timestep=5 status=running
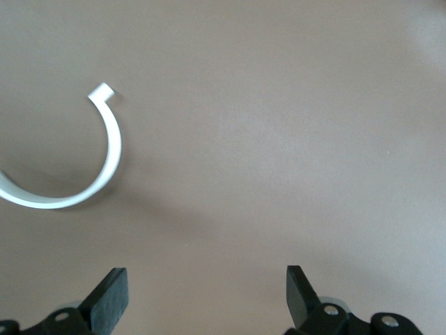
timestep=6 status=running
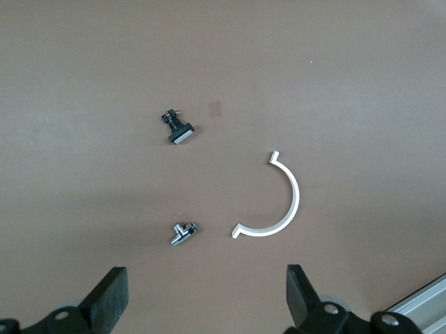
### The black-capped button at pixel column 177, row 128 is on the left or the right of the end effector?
left

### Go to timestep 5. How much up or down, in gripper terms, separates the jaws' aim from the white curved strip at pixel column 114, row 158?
up 63 mm

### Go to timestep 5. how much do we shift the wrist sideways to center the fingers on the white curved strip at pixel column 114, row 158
left 127 mm

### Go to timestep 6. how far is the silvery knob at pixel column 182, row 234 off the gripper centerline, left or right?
left 76 mm

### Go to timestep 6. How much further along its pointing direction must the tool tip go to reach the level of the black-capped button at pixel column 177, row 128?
368 mm

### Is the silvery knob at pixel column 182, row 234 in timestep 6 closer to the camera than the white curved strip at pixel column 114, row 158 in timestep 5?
no

